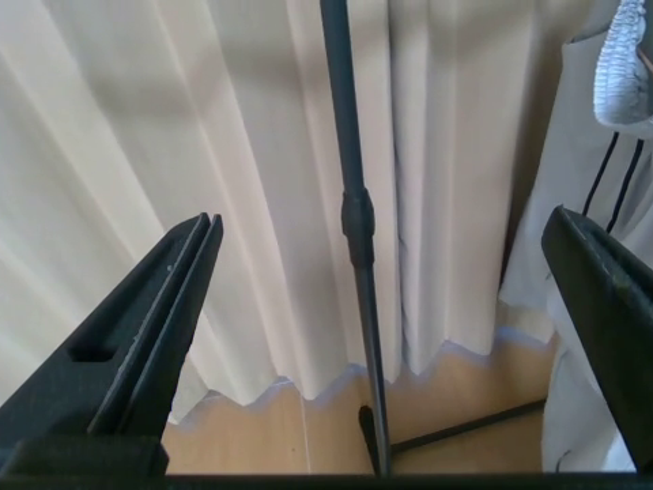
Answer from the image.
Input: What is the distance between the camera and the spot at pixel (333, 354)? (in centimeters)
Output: About 109 centimeters from the camera.
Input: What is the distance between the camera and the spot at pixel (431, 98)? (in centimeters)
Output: About 61 centimeters from the camera.
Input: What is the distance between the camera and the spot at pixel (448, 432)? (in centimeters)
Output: About 103 centimeters from the camera.
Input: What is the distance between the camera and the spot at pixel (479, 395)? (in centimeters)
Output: About 110 centimeters from the camera.
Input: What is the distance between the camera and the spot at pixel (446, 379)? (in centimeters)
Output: About 114 centimeters from the camera.
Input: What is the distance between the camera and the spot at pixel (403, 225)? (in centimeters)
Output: About 75 centimeters from the camera.
